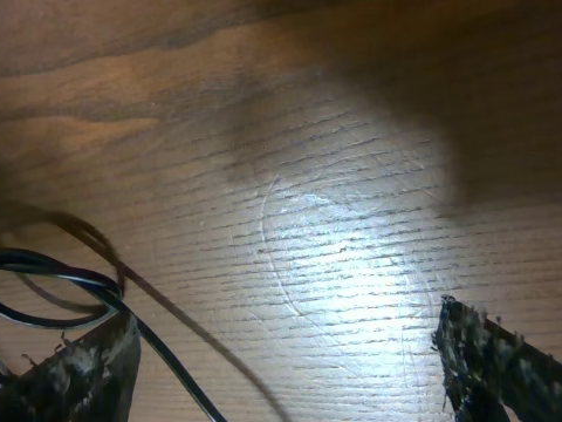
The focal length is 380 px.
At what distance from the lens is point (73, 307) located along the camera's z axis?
17.9 cm

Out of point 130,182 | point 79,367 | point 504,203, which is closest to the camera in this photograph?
point 79,367

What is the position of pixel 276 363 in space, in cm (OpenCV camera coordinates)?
(-0.2, 6.5, 16.1)

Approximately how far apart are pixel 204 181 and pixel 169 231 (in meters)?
0.028

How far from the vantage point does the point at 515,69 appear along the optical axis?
0.099 metres

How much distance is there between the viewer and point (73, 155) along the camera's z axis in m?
0.144

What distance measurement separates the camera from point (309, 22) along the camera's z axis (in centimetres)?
10.6

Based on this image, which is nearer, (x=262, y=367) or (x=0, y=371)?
(x=262, y=367)

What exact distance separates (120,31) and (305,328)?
0.124 meters

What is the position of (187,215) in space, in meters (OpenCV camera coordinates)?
(-0.035, 0.002, 0.142)

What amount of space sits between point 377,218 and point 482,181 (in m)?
0.033

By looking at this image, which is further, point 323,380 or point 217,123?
point 323,380

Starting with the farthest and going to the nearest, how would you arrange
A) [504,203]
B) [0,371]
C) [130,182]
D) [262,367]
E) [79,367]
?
[0,371] > [262,367] > [130,182] > [504,203] > [79,367]

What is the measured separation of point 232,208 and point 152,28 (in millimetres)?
63

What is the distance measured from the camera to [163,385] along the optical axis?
185 millimetres

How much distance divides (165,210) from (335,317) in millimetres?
76

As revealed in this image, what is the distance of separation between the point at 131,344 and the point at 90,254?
7.8 cm

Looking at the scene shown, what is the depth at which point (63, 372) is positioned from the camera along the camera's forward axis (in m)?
0.070

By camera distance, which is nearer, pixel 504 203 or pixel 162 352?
pixel 504 203

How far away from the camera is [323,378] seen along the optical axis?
0.158 meters

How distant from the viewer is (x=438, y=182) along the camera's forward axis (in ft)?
0.377

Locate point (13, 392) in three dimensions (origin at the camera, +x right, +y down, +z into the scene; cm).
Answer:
(-4.3, 2.9, 6.1)

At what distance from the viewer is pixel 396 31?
0.102 metres
